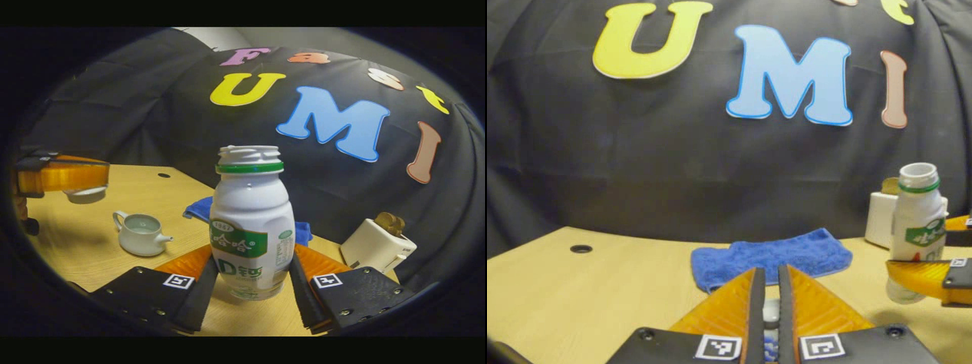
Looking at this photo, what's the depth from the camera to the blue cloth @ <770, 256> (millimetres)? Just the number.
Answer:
513
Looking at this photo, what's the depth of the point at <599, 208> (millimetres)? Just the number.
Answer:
634
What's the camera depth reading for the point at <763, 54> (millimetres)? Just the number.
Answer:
594
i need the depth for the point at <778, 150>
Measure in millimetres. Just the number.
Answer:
633
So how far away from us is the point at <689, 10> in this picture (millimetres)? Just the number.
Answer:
561
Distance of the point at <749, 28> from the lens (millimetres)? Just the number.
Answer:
582
